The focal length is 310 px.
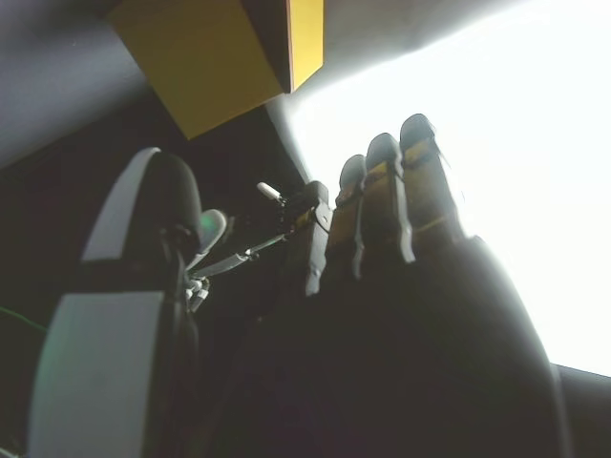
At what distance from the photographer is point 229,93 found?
0.765 ft

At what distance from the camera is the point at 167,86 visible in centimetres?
23.1

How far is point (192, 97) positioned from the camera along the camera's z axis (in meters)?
0.235

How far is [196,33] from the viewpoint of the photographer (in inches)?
8.41

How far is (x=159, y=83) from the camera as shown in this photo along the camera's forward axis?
23.0 cm

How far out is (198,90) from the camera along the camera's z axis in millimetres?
232

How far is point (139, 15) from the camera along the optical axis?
210 millimetres

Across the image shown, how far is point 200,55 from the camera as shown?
0.220 meters

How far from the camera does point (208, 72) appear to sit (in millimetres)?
226
